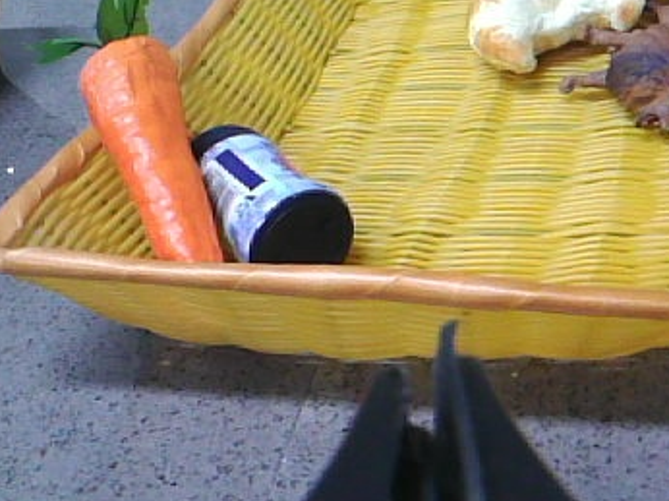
Which is closer to the camera if you compare the spot at pixel (223, 281) and the spot at pixel (39, 368)?
the spot at pixel (223, 281)
From the camera, how far is the spot at pixel (470, 78)?
~52.2 centimetres
Please verify whether the lens is less than 86 centimetres from the spot at pixel (126, 453).
yes
Please compare the spot at pixel (227, 233) and the spot at pixel (521, 318) and say which is nearer to the camera.
the spot at pixel (521, 318)
How far is the spot at pixel (126, 453) located from the spot at pixel (223, 281)?
~8.1 centimetres
How far off is the spot at pixel (426, 474) from the spot at pixel (521, 318)?
~20.6 centimetres
What's the range from the camera to the spot at pixel (426, 474)?
~9.8 centimetres
